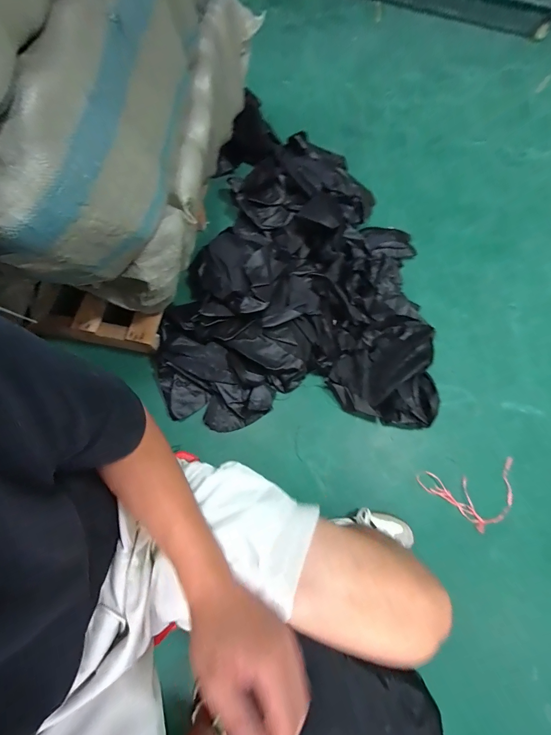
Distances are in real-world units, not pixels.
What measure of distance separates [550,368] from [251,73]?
1.577 meters

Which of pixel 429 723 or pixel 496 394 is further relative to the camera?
pixel 496 394

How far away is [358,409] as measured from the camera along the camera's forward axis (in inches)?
36.82

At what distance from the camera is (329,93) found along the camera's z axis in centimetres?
133.6

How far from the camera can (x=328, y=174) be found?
108.6 centimetres

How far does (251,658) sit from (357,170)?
1.405 metres

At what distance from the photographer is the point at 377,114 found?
132.5 centimetres

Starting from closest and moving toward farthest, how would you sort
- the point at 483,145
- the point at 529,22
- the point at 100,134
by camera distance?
1. the point at 100,134
2. the point at 483,145
3. the point at 529,22

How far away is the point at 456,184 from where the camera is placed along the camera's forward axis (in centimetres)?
123.0

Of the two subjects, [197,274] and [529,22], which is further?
[529,22]

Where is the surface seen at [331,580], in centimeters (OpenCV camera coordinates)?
(6.6, 25.1, 37.9)

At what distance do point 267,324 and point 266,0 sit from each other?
5.398ft

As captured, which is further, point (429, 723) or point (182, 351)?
point (182, 351)

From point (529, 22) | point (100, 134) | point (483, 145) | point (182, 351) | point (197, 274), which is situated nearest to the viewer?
point (100, 134)

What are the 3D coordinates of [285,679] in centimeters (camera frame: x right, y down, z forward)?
(0.8, 25.5, 26.2)

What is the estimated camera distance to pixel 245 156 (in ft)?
3.951

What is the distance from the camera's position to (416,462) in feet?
3.049

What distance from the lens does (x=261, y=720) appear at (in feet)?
0.837

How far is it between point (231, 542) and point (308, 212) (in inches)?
36.29

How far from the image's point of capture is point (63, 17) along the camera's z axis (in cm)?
47.0

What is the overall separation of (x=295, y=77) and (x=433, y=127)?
61.6 cm

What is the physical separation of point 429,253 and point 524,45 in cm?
116.7

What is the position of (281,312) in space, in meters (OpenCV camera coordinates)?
(0.020, -0.162, 0.955)
